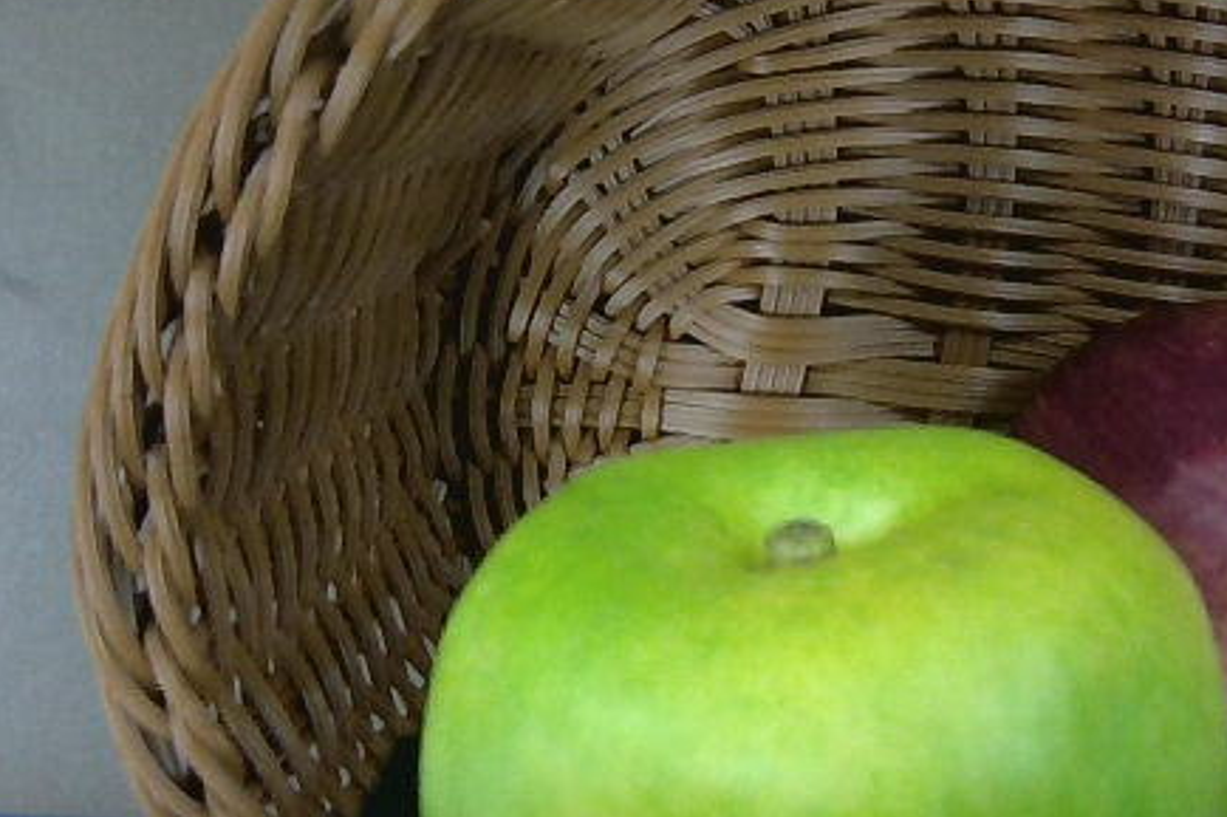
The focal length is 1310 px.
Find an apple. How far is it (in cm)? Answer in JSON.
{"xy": [849, 699], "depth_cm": 12.1}
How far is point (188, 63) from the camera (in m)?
0.219
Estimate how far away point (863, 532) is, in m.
0.145
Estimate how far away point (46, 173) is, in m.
0.222
